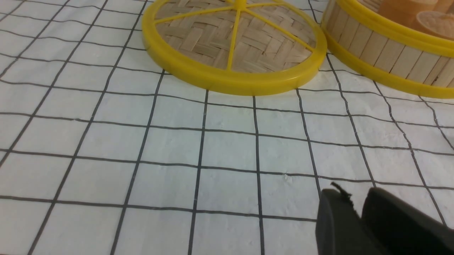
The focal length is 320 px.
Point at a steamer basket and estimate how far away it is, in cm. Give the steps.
Pixel: (386, 56)
Edge pixels: (374, 79), (404, 26)
Apparent size = sqrt((404 - 374)**2 + (79 - 26)**2) = 61 px
Physical size ~ 6.4 cm
Depth = focal length * physical size / apparent size = 320 * 6.4 / 61 = 33.6 cm
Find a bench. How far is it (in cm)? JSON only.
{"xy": [227, 148], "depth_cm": 27.2}
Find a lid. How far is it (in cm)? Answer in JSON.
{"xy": [234, 42], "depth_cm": 34.5}
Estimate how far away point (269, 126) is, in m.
0.297
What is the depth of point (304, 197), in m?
0.247
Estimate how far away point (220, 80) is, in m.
0.316
